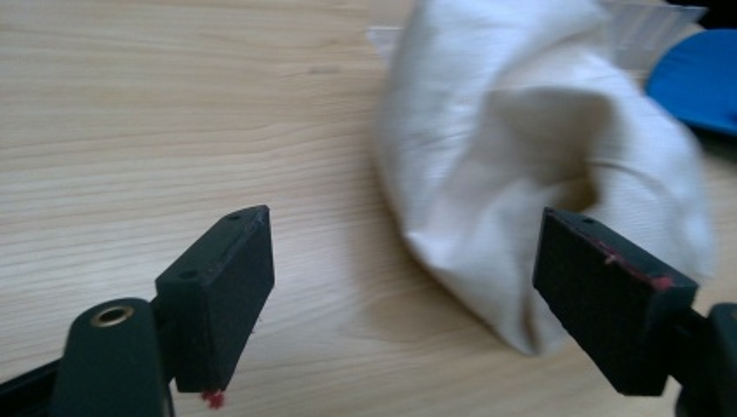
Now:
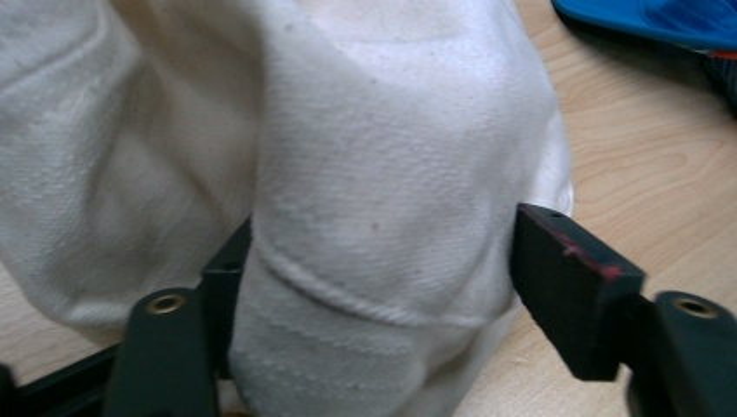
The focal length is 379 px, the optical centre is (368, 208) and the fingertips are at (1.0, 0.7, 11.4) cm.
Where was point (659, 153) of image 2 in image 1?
[735, 225]
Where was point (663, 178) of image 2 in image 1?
out of view
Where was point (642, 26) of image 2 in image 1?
[729, 128]
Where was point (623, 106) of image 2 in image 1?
[718, 186]
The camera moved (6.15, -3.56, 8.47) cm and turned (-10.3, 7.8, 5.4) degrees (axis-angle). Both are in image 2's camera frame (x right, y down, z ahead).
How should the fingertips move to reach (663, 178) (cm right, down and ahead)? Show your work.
Same point in image 1: out of view, so can't triangulate
Depth by eye ~ 20.8 cm
Right of the camera ~ 16.4 cm
Down from the camera ~ -1.7 cm
From the fingertips = (right, down, depth) - fingertips = (16.4, -1.7, 20.8) - (1.0, 0.7, 11.4) = (15.4, -2.4, 9.4) cm
Between the fingers? no
